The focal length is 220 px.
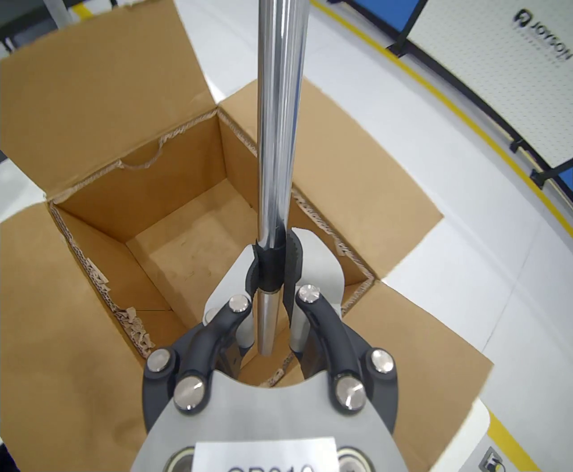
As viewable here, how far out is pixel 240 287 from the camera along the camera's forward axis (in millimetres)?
94

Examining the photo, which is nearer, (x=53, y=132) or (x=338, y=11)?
(x=53, y=132)

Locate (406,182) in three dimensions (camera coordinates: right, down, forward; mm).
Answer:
(159, -67, 266)

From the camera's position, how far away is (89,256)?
0.219 meters

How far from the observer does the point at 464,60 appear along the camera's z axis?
137.7 centimetres

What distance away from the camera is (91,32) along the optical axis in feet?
0.572

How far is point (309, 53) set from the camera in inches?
61.20

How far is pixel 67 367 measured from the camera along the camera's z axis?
0.169m

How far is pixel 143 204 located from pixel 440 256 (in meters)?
1.345

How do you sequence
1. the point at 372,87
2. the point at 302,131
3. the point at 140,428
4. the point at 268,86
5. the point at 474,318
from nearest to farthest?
the point at 268,86, the point at 140,428, the point at 302,131, the point at 474,318, the point at 372,87

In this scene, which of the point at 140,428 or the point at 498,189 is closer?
the point at 140,428

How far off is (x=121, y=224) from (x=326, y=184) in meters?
0.309

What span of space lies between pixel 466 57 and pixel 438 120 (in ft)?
1.640

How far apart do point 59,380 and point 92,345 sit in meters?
0.037

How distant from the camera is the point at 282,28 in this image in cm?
6.1

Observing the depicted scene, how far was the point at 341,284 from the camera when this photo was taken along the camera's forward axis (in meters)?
0.093

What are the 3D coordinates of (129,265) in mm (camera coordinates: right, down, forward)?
(-220, 43, 308)

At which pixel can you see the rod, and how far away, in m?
(280, 111), 0.074 m
